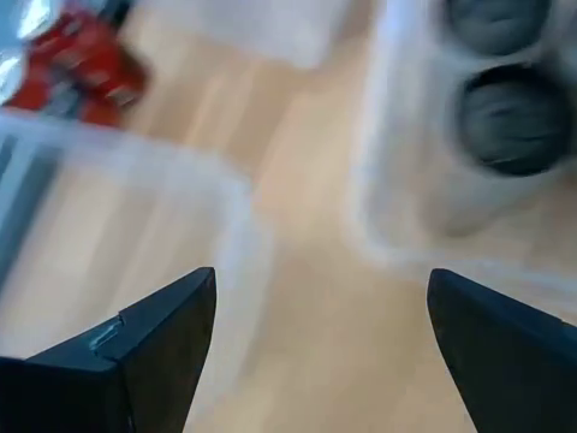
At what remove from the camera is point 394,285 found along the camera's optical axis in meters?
0.333

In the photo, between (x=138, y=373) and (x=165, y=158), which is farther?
(x=165, y=158)

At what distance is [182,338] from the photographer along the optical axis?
0.081m

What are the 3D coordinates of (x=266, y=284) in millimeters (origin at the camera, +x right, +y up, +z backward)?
(-21, -63, -359)

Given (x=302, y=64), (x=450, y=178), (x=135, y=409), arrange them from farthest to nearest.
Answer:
(x=302, y=64) → (x=450, y=178) → (x=135, y=409)

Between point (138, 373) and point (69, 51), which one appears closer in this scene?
point (138, 373)

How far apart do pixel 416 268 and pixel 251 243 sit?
149 millimetres

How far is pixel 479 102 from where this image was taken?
18.3 centimetres

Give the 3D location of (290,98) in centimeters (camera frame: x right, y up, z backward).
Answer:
(0.1, 11.9, -39.2)

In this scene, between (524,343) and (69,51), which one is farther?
(69,51)

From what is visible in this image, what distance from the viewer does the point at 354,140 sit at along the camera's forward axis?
1.207 ft

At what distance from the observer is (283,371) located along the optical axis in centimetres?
34.0

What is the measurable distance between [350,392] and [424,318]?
88 millimetres

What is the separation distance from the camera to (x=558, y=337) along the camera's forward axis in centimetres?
6.7

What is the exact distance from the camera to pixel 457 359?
90mm

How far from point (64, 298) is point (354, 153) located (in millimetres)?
336

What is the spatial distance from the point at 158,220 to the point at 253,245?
0.107 metres

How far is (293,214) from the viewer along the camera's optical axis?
14.42 inches

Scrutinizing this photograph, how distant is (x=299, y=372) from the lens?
1.103ft

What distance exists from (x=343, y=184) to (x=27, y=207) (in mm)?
362

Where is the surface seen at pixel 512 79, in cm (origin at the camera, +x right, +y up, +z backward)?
(10.3, 6.3, -18.2)

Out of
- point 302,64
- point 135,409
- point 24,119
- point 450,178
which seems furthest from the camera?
point 302,64

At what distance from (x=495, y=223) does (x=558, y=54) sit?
0.542 feet
